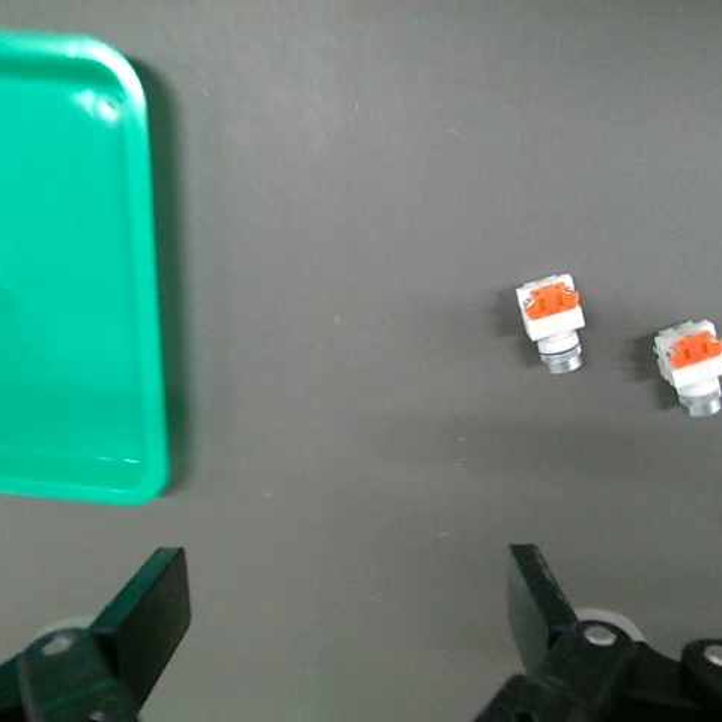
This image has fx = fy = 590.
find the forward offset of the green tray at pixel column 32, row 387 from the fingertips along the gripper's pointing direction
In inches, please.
11.9 inches

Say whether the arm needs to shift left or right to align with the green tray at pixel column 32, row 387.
Left

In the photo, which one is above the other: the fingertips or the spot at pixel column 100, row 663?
The fingertips

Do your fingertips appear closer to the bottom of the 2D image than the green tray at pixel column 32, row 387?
Yes

